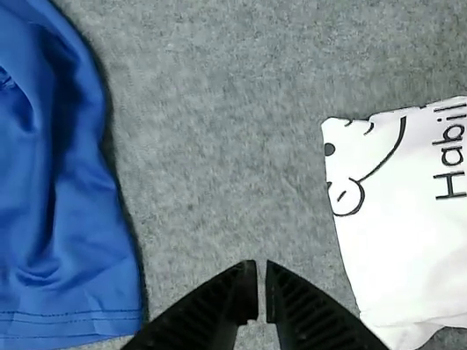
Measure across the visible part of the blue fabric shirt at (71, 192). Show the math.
Physical span ≈ 23.2 cm
Endpoints: (71, 27), (71, 346)
Span in the image = 346 - 27 = 319 px
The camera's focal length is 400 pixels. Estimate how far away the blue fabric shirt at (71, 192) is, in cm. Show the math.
Depth = focal length × physical span / span in the image = 400 × 23.2 / 319 = 29.1 cm
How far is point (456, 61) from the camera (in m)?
0.269
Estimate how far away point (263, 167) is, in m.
0.291
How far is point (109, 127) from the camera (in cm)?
30.0
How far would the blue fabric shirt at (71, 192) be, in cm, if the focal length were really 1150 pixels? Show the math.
Depth = focal length × physical span / span in the image = 1150 × 23.2 / 319 = 83.6 cm
